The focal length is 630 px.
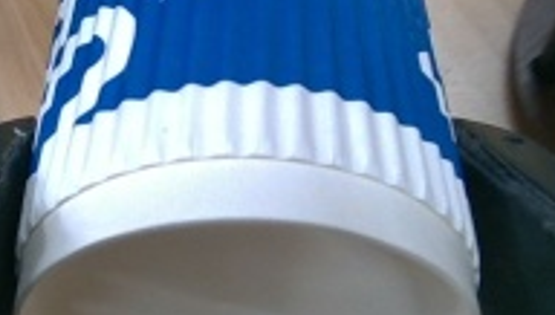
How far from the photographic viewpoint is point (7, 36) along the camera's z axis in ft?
0.753

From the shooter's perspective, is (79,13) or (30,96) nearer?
(79,13)

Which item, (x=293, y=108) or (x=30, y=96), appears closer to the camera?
(x=293, y=108)

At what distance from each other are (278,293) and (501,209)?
3.1 cm

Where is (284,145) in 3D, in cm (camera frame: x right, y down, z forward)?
(0.1, -0.1, 6.7)

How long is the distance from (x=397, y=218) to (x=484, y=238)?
0.027 metres

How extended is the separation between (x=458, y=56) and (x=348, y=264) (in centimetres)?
14.1

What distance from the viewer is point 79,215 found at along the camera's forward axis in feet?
0.216

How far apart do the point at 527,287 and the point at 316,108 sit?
3.6 centimetres

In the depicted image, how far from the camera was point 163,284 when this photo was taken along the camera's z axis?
75 millimetres

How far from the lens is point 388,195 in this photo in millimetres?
69

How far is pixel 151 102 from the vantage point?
2.77 inches

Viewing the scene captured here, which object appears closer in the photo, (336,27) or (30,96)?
(336,27)

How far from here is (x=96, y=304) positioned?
0.077m

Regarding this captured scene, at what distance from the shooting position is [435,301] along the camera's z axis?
7.7cm

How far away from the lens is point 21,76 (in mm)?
223

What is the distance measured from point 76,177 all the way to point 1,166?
0.014 meters

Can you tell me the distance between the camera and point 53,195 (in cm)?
6.9

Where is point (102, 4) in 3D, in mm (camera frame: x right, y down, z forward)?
(-24, -21, 82)

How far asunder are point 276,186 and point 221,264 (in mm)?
15

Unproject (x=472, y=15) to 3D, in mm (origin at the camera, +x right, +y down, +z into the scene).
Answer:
(59, -44, 202)
